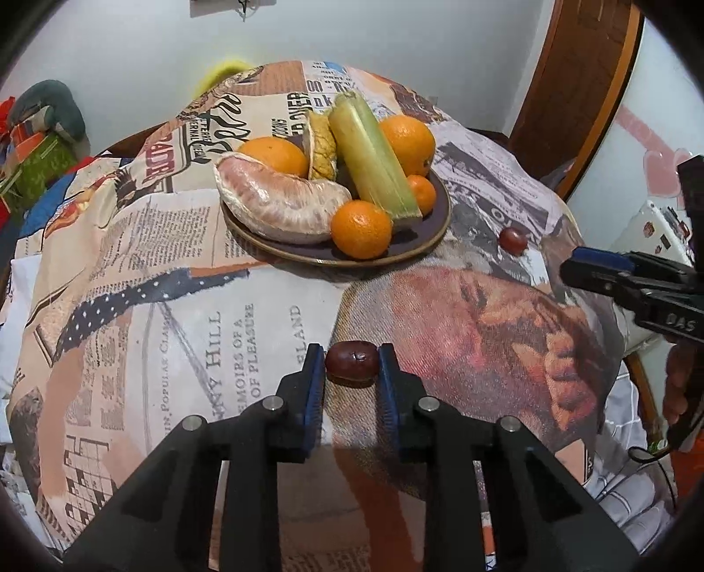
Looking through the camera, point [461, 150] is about 327mm away.
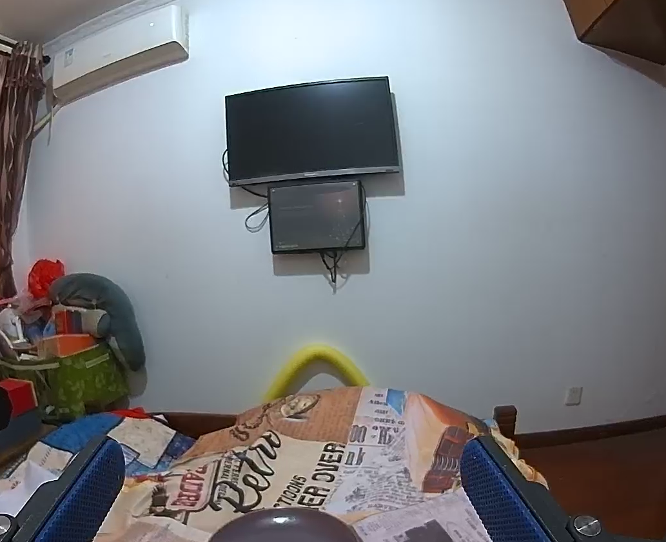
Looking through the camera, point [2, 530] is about 47mm away.
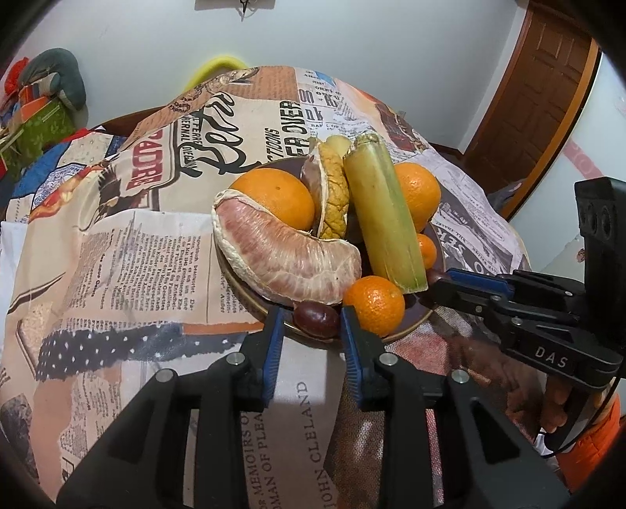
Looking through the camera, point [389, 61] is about 1141mm away.
